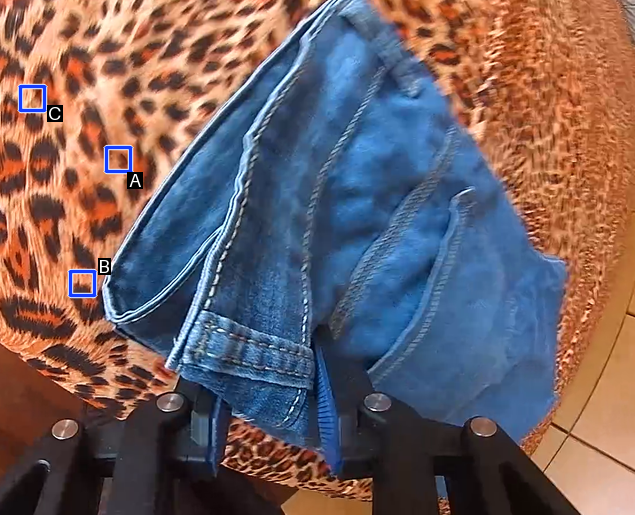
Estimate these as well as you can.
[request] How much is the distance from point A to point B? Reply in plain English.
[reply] About 0.062 m, straight-line.
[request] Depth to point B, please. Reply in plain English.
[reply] About 0.143 m from the camera.
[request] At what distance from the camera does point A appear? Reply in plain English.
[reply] It's roughly 0.138 m from the lens.
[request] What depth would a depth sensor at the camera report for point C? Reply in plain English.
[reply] I'd estimate 0.112 m.
